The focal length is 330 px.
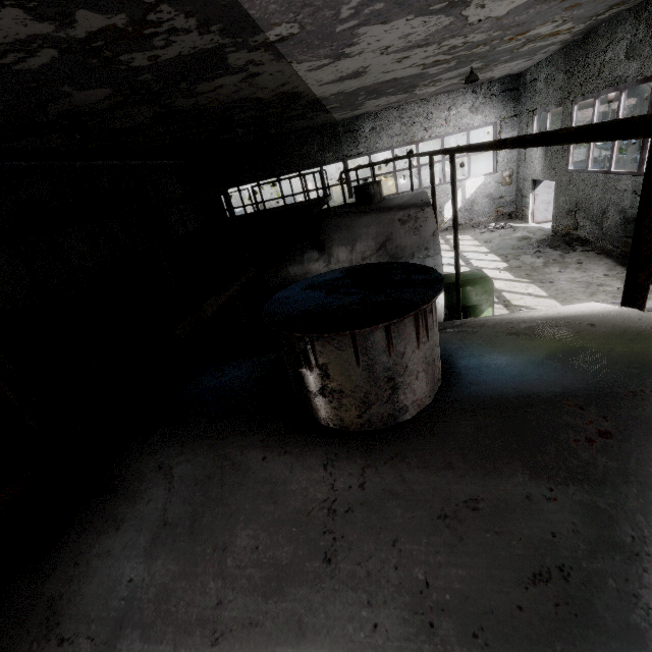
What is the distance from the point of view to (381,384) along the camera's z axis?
122 cm

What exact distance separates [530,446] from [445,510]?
0.37 metres

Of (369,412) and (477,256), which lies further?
(477,256)

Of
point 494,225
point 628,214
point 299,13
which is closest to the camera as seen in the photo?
point 299,13

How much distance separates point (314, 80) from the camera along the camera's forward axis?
887 cm

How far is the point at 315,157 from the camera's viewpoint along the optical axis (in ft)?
60.8

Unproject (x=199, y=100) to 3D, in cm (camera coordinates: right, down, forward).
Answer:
(-317, -565, 816)

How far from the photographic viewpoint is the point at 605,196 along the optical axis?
11.1m

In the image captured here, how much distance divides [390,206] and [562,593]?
784cm

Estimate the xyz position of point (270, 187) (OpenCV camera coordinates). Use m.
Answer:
(-4.97, -12.37, 29.20)

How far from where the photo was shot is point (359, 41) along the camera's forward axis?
676 cm

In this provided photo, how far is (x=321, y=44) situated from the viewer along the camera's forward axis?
21.2ft

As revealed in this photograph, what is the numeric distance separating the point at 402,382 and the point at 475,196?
20501 mm

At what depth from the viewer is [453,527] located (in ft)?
3.30

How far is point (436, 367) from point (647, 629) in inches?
34.1

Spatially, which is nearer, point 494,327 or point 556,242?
point 494,327

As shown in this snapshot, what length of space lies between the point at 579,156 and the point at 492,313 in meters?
10.1

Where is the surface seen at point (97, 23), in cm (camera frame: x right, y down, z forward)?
(-287, -379, 409)

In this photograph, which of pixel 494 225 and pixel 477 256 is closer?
pixel 477 256

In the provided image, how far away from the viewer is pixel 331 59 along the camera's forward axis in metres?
7.48

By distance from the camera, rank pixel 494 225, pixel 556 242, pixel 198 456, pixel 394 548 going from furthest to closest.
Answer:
pixel 494 225
pixel 556 242
pixel 198 456
pixel 394 548

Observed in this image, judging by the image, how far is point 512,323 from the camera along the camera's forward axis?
181cm

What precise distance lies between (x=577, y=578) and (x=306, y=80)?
35.1ft
